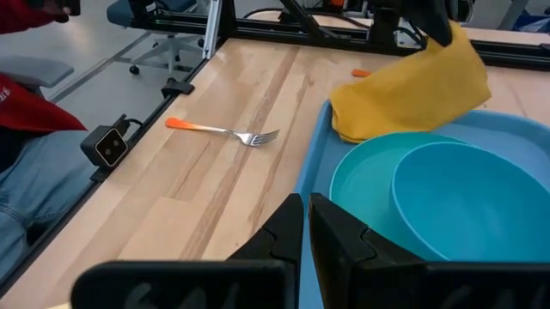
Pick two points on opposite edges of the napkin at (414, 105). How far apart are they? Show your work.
True size ≈ 10.7 cm
Edges: (390, 65), (429, 130)
Size in the image = √((429 − 390)² + (130 − 65)²) = 76 px
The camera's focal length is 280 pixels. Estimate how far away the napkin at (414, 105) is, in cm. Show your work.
Distance = focal length × true size / size in the image = 280 × 10.7 / 76 = 39.4 cm
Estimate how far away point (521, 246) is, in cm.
24.8
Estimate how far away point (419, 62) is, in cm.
35.8
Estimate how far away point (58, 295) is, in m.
0.29
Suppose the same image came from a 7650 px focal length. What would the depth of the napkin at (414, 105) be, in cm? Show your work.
Distance = focal length × true size / size in the image = 7650 × 10.7 / 76 = 1077.0 cm
